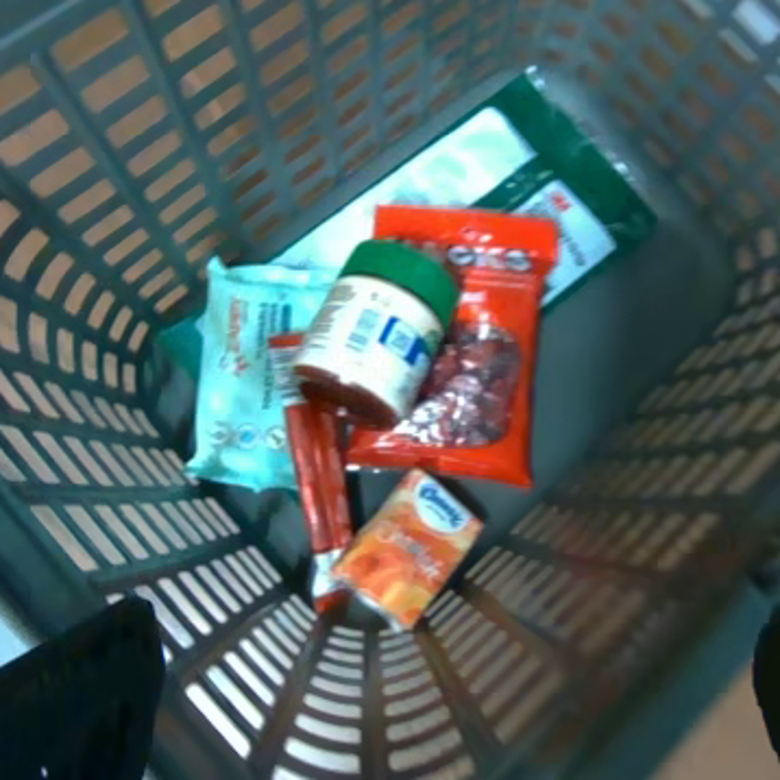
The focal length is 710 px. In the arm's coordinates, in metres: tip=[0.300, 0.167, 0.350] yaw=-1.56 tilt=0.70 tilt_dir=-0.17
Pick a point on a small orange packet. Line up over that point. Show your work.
Small orange packet: at (412, 543)
Going straight down, the gripper lands at: (371, 575)
Error right in the picture: about 0.021 m
Error up in the picture: about 0.018 m
Picture right, in the arm's axes = (cos(yaw), sin(yaw)) = (cos(-1.56), sin(-1.56)) = (0.011, -1.000)
Picture up, in the arm's axes = (-sin(yaw), cos(yaw)) = (1.000, 0.011)
Move = error right * picture right + error up * picture up = 0.021 * (0.011, -1.000) + 0.018 * (1.000, 0.011) = (0.018, -0.021) m
Goal = tip + move = (0.300, 0.167) + (0.018, -0.021) = (0.318, 0.146) m
Length of the move = sqrt(0.018^2 + (-0.021)^2) = 0.028 m
Lined up already (within 0.02 m)? 0.028 >= 0.02, so no
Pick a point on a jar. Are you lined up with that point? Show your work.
Jar: at (384, 319)
Going straight down, the gripper lands at: (371, 575)
Error right in the picture: about 0.000 m
Error up in the picture: about 0.127 m
Picture right, in the arm's axes = (cos(yaw), sin(yaw)) = (cos(-1.56), sin(-1.56)) = (0.011, -1.000)
Picture up, in the arm's axes = (-sin(yaw), cos(yaw)) = (1.000, 0.011)
Move = error right * picture right + error up * picture up = 0.000 * (0.011, -1.000) + 0.127 * (1.000, 0.011) = (0.127, 0.001) m
Goal = tip + move = (0.300, 0.167) + (0.127, 0.001) = (0.427, 0.168) m
Length of the move = sqrt(0.127^2 + 0.001^2) = 0.127 m
Lined up (within 0.02 m)? 0.127 >= 0.02, so no
